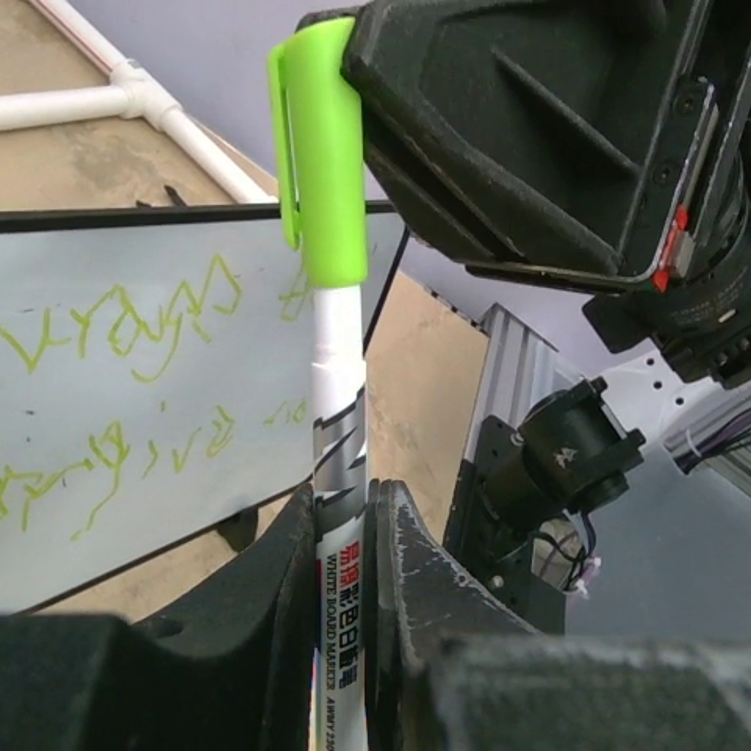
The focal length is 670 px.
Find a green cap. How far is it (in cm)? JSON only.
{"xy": [315, 100], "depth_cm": 10.6}
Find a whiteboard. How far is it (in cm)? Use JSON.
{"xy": [14, 382], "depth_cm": 24.2}
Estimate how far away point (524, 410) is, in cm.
71.5
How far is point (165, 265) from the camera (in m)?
0.261
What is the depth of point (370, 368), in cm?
61.9
